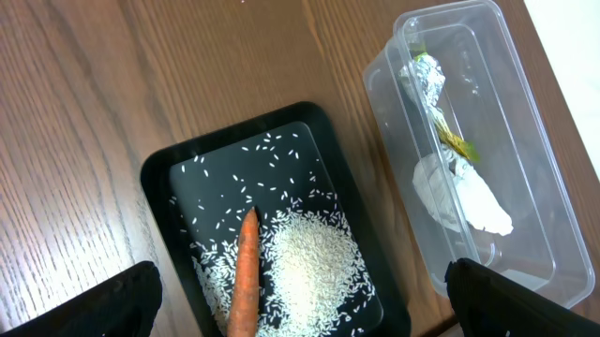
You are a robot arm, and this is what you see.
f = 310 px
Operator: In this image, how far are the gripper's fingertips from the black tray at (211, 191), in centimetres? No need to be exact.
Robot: It measures 23 centimetres.
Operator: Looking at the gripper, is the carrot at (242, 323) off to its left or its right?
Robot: I'm going with left.
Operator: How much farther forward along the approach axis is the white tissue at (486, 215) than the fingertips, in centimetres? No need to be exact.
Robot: Roughly 21 centimetres.
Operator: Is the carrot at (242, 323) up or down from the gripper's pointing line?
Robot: It's down.
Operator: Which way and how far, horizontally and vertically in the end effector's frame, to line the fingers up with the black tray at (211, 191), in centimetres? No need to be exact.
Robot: Move 9 centimetres left and 8 centimetres down.
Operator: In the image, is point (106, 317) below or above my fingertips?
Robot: In the image, point (106, 317) is below the fingertips.
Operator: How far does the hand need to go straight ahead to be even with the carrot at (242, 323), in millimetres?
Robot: Something like 118 millimetres.
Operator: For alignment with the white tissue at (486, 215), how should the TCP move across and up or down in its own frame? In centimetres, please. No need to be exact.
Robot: Shift 21 centimetres right and 13 centimetres down.
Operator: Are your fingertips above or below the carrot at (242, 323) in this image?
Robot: In the image, the fingertips are above the carrot at (242, 323).
